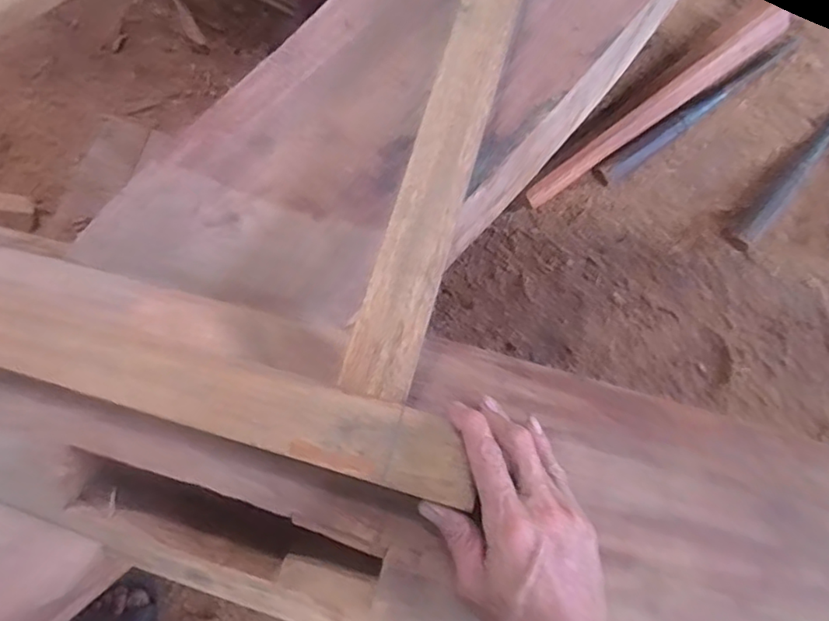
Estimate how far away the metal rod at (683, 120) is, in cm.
85.3
